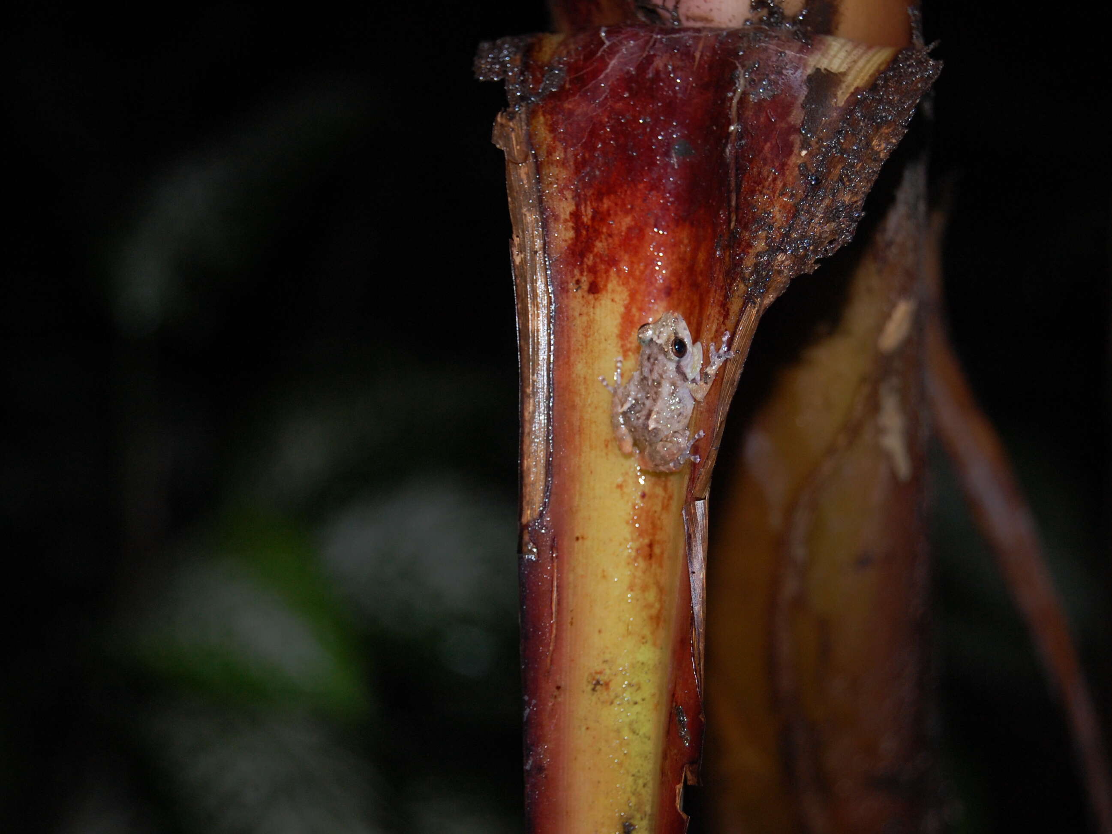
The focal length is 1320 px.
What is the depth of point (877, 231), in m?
0.225
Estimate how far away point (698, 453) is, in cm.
19.3
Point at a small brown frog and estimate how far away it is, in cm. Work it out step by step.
Position in the image: (663, 393)
Opposite edges: (644, 468), (682, 318)
Size in the image = √((682 − 644)² + (468 − 318)²) = 155 px
Actual size ≈ 2.2 cm
Depth = focal length × actual size / size in the image = 1320 × 2.2 / 155 = 18.7 cm
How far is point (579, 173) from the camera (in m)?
0.191
